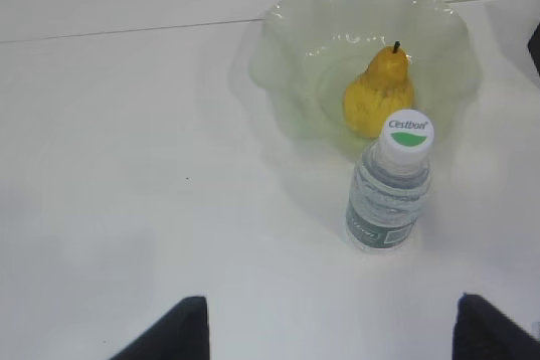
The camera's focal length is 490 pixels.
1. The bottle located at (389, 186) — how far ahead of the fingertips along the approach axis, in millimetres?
Roughly 211 mm.
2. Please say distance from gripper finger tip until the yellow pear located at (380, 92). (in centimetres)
Roughly 35.2 cm.
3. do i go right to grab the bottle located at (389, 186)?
Yes.
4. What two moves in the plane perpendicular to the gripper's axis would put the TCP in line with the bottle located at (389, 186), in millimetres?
41 mm right; 37 mm down.
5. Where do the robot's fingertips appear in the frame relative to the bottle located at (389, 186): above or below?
Below.
